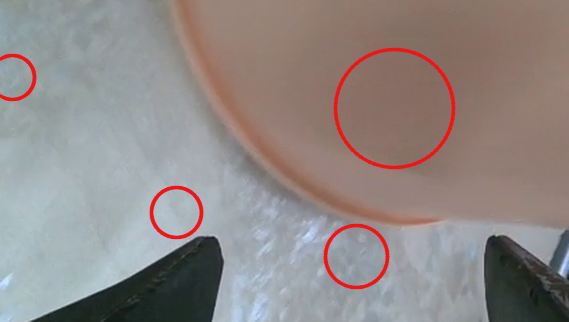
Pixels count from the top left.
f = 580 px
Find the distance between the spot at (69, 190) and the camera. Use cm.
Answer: 22.1 cm
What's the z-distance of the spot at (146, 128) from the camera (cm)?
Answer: 23.3 cm
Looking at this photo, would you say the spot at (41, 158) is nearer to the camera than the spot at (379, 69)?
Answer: no
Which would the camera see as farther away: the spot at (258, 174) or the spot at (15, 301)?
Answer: the spot at (258, 174)
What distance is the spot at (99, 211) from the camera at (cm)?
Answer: 22.6 cm
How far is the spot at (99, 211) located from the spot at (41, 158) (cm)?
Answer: 2.7 cm
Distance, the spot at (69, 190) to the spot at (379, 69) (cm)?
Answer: 12.1 cm
